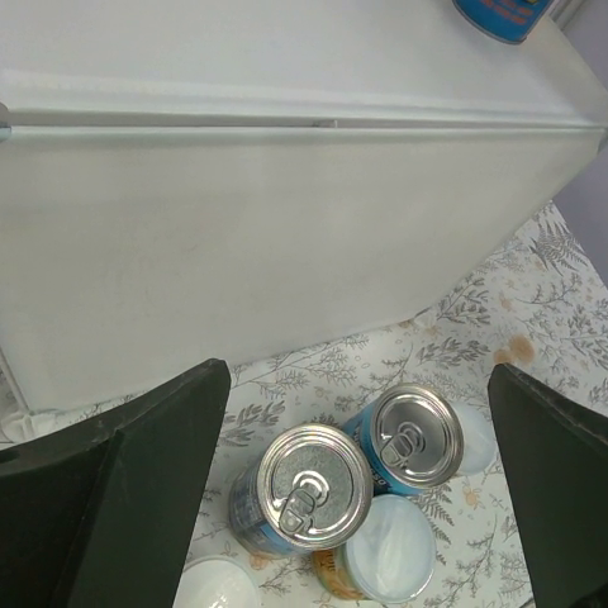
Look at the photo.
Input: Is the gripper more to the left than the white-lidded jar located at 385,563 is? Answer yes or no.
Output: Yes
